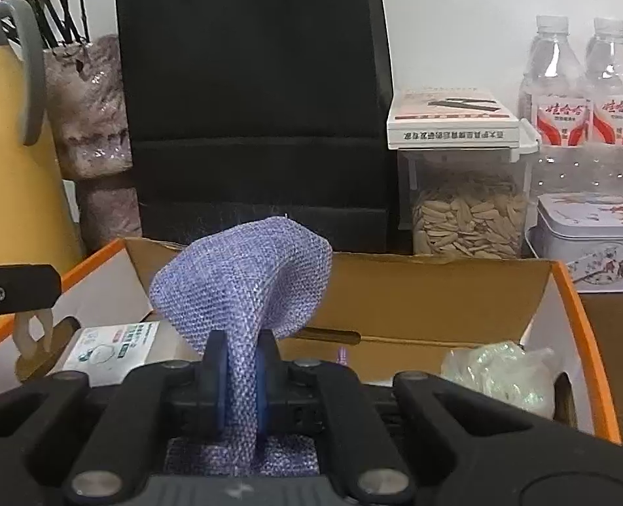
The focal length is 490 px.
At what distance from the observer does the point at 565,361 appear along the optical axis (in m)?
0.229

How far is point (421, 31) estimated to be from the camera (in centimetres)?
44.0

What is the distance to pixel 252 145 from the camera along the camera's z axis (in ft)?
1.381

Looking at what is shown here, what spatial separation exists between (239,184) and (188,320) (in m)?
0.323

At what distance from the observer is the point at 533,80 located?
40.6 cm

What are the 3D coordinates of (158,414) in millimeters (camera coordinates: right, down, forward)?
(-24, 26, 72)

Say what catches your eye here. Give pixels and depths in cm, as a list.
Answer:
- orange cardboard box [578, 308]: 23.1 cm
- purple cloth pouch [244, 289]: 12.1 cm

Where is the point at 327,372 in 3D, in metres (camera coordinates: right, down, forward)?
(0.003, 0.024, 0.094)

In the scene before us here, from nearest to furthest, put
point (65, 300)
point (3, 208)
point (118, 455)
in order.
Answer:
point (118, 455)
point (65, 300)
point (3, 208)

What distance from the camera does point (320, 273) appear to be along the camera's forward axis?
0.147 m

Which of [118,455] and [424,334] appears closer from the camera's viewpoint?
[118,455]

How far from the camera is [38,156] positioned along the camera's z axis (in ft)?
1.192

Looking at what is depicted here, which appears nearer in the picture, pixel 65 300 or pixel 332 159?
pixel 65 300

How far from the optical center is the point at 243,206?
0.447 meters

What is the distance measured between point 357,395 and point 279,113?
0.351m

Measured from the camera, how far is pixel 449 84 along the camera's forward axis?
1.498 ft

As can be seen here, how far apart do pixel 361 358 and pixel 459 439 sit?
264 mm

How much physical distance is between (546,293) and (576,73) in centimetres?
23.5
